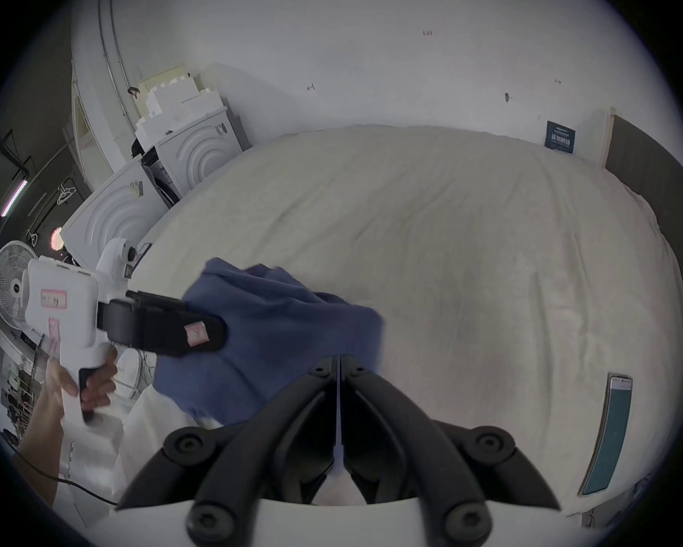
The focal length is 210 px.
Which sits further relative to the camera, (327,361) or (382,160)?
(382,160)

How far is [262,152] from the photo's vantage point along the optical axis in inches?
34.81

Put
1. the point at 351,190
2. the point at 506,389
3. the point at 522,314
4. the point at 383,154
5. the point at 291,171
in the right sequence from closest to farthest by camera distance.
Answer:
1. the point at 506,389
2. the point at 522,314
3. the point at 351,190
4. the point at 383,154
5. the point at 291,171

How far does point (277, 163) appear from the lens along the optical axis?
0.692 meters

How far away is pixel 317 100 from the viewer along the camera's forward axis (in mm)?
908

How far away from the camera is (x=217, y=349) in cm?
18.7

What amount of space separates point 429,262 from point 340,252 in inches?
5.23

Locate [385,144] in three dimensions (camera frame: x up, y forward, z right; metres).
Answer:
(0.423, 0.609, 0.145)

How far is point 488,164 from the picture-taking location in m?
0.423

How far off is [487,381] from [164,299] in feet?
1.104

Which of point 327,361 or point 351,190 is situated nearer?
point 327,361

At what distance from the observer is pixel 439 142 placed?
56.4 cm

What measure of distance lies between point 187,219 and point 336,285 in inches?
25.40

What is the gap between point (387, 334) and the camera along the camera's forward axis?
9.09 inches

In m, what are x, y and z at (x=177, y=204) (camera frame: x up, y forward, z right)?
(0.327, 0.785, -0.782)

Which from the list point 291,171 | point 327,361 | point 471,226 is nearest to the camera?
point 327,361

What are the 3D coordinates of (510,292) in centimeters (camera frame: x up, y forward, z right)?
(-2.5, 22.0, 21.9)

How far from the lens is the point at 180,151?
2.702 ft

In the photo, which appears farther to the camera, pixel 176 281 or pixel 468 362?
pixel 176 281

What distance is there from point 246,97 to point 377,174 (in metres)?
1.271

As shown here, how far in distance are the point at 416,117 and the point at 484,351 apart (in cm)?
104.8

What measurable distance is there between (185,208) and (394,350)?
0.913 meters

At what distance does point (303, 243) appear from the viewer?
357 mm
